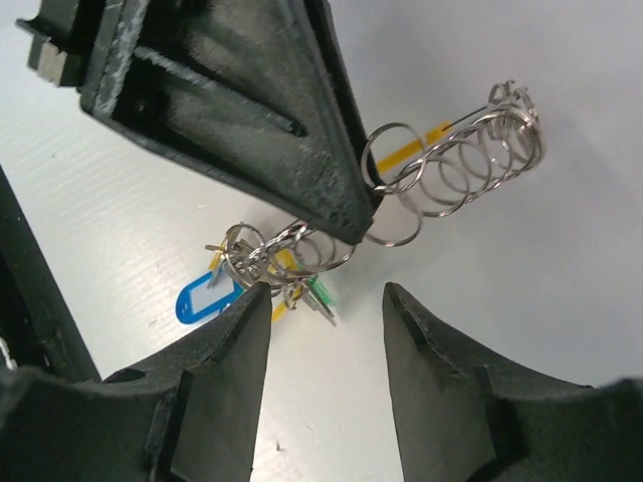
Between the surface at <456, 38> and the surface at <302, 110>, the one lying at greater depth is the surface at <456, 38>.
The estimated depth of the surface at <314, 18> from the camera is fourteen centimetres.
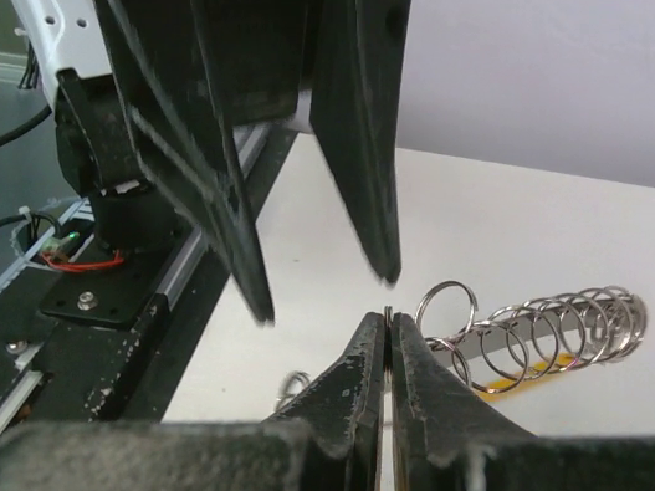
Between the surface at <466, 169> and the surface at <168, 302>, the one lying at greater depth is the surface at <466, 169>.
The estimated depth of the surface at <107, 178> from the camera is thirty-nine centimetres.
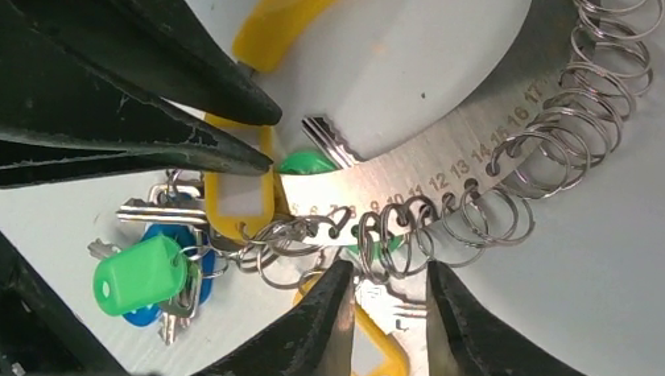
Between the surface at <570, 86> and the surface at <267, 219>, the one lying at greater depth is the surface at <267, 219>.
The estimated depth of the surface at <217, 188> from the camera is nineteen centimetres.
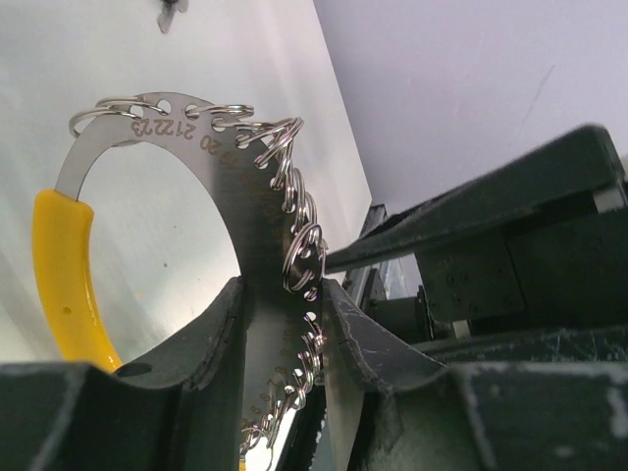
Between the surface at <265, 45> and the surface at <561, 154>, the one lying at greater depth is the surface at <265, 45>.
The estimated depth of the surface at <569, 293> from the camera is seventeen centimetres.
